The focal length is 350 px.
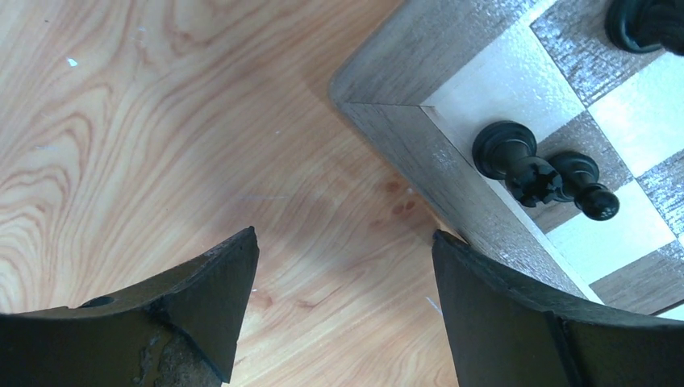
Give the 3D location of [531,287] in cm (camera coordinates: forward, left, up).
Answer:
(8.8, -4.7, -2.3)

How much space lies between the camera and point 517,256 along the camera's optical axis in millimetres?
122

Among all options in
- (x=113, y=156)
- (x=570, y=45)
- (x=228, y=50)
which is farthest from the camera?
(x=113, y=156)

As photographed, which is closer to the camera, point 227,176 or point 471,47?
point 471,47

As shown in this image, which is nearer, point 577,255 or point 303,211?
point 577,255

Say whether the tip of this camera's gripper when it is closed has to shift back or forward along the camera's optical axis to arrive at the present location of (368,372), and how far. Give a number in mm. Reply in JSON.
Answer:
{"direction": "forward", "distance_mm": 48}

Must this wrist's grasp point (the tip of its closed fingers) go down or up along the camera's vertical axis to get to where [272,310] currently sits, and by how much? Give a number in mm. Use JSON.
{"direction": "down", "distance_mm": 41}

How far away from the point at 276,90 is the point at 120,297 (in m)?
0.082

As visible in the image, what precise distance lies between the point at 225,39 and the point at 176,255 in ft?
0.337

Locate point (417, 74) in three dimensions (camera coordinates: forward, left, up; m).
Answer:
(0.096, -0.019, 0.034)

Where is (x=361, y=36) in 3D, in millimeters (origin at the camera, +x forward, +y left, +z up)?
(115, -4, 53)

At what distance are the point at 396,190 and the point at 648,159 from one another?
0.080 m

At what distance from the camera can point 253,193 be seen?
0.481ft

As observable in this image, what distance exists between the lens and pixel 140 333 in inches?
2.56

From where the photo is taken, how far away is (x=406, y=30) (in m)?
0.091

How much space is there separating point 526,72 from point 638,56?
0.028 meters

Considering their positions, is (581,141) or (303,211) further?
(303,211)

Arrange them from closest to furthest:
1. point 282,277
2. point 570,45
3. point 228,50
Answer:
point 570,45, point 228,50, point 282,277

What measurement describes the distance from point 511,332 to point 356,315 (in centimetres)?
10.6

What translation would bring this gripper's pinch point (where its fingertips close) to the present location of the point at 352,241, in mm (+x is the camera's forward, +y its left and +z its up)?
(5, -3, -2)

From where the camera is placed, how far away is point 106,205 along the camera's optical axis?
15.4 centimetres

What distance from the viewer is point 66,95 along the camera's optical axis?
13.1 cm

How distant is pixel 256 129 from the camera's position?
0.437ft

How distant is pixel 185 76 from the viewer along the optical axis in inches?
4.93

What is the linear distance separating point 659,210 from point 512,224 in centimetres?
4.5

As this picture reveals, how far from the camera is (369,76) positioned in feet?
0.320

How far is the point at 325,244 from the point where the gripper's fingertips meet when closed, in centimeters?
1.2
